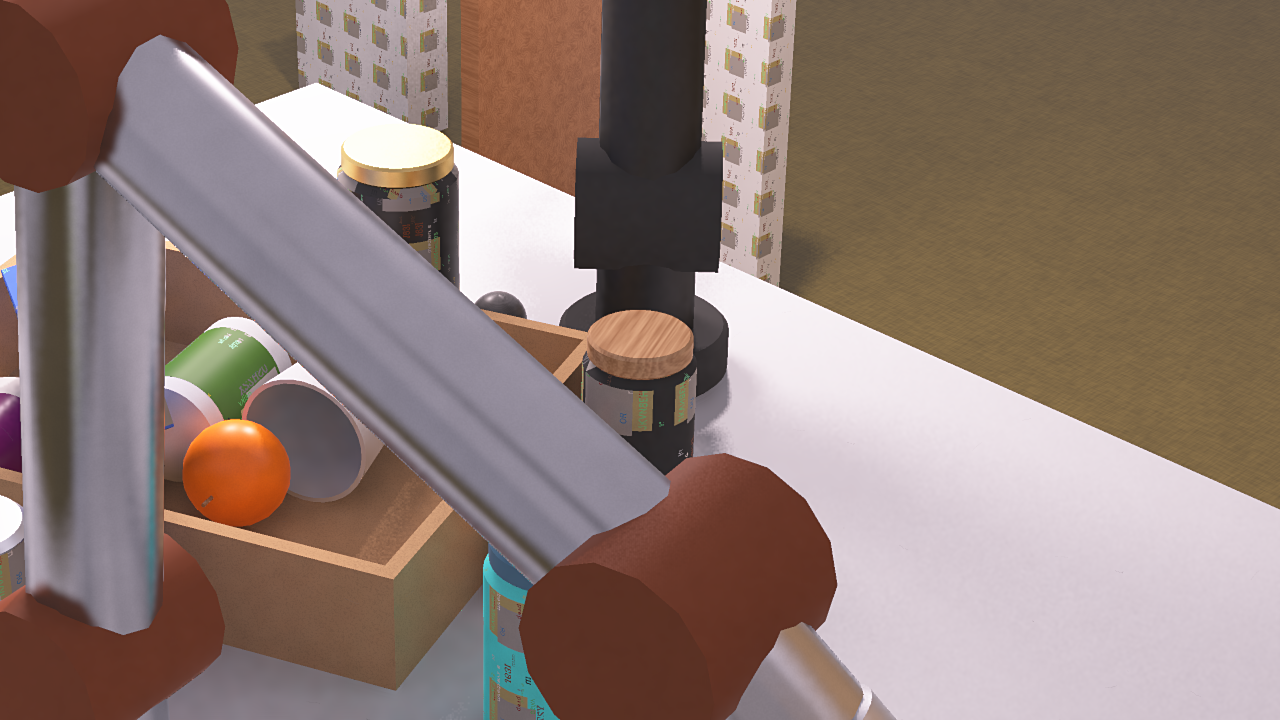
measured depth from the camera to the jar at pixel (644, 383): 5.1ft
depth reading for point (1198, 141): 13.4ft
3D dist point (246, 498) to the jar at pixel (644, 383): 0.8ft
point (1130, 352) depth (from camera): 11.4ft
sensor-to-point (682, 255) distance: 5.5ft
